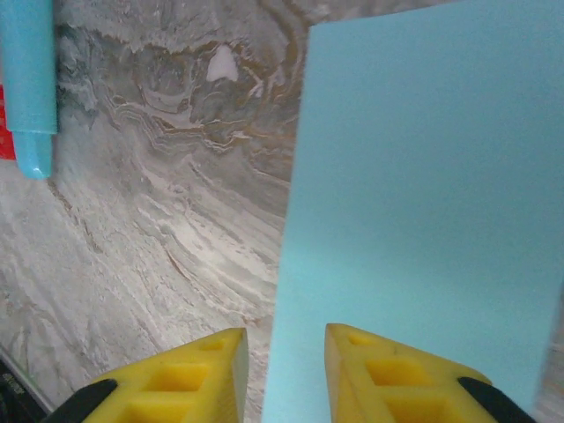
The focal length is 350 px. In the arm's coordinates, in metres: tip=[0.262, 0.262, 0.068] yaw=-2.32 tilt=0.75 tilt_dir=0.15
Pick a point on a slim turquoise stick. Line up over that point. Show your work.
Slim turquoise stick: pixel (27, 79)
Where the gripper would land: (364, 300)
Offset right in the image ≈ -0.240 m
Offset up in the image ≈ 0.136 m
Image right, in the arm's axes = (cos(yaw), sin(yaw)) = (cos(-2.32), sin(-2.32)) = (-0.681, -0.732)
Image up, in the arm's axes = (-sin(yaw), cos(yaw)) = (0.732, -0.681)
Move = offset right × image right + offset up × image up = -0.240 × (-0.681, -0.732) + 0.136 × (0.732, -0.681) = (0.263, 0.083) m
New position = tip + move = (0.262, 0.262) + (0.263, 0.083) = (0.525, 0.345) m
Distance to move = √(0.263² + 0.083²) = 0.276 m
Lined up before moving (within 0.02 m)? 0.276 ≥ 0.02, so no
